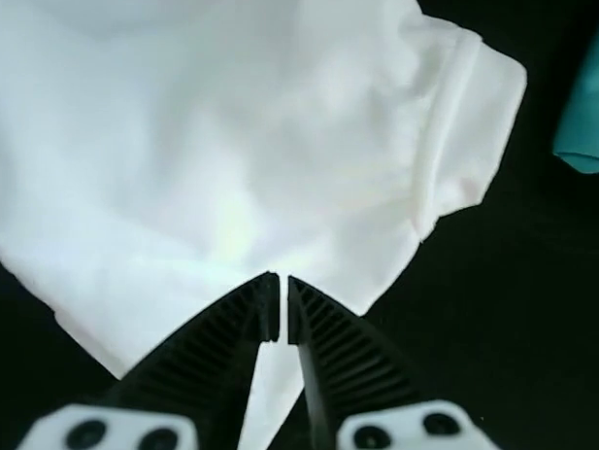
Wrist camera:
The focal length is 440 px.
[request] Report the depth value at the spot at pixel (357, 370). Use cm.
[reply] 9.3 cm.
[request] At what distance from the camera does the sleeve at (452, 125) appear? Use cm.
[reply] 18.9 cm.
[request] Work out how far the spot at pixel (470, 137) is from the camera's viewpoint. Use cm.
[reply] 19.1 cm.
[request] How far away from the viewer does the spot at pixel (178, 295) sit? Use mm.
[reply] 198 mm.
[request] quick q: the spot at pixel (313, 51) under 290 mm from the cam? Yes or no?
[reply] Yes.
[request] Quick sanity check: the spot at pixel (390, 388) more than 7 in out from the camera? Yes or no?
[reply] No.
